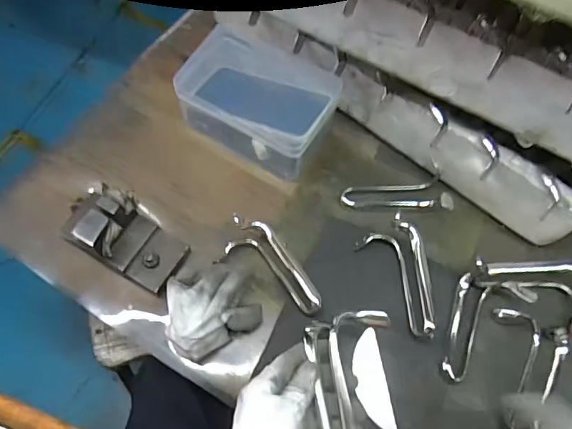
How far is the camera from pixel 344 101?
59.5 centimetres

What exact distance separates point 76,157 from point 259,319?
30.9 cm

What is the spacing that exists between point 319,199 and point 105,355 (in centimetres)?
52.9

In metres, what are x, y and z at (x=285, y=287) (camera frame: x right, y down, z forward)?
(-0.001, 0.078, 0.491)

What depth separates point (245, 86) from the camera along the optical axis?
54.8cm

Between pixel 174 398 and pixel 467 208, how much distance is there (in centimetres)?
42.1

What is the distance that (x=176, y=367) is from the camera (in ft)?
1.497

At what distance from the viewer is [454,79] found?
444 millimetres

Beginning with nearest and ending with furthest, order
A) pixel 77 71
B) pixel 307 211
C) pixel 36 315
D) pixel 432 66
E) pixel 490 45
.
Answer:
pixel 490 45 → pixel 432 66 → pixel 307 211 → pixel 36 315 → pixel 77 71

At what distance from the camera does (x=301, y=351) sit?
397 mm

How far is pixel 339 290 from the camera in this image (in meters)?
0.500

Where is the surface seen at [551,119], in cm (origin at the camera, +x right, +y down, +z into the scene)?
(24.1, -8.6, 42.2)

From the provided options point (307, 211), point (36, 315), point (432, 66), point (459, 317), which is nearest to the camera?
point (432, 66)

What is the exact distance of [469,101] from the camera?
0.454 metres

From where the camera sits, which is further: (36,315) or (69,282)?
(36,315)

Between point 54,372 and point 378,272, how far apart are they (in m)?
1.056

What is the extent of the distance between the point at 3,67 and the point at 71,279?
1872mm

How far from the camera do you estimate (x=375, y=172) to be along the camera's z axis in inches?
23.08

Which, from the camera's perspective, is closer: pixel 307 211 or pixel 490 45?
pixel 490 45

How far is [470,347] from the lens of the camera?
0.485 m

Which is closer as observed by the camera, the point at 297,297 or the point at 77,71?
the point at 297,297

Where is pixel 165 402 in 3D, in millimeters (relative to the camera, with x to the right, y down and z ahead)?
(-144, 224, 542)

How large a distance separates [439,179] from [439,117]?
0.299 feet
